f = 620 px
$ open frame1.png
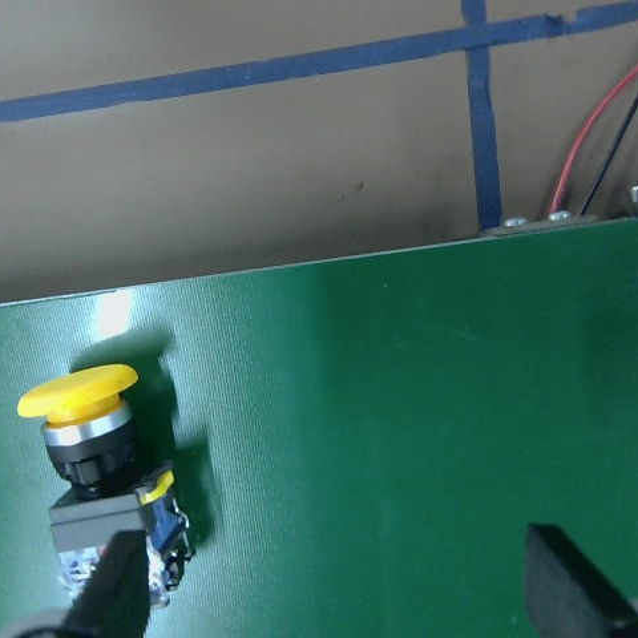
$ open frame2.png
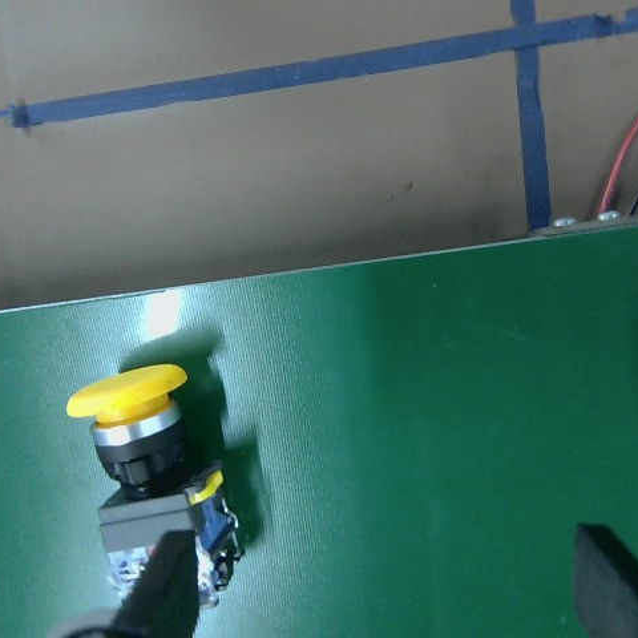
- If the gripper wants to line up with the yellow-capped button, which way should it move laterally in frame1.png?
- Left.
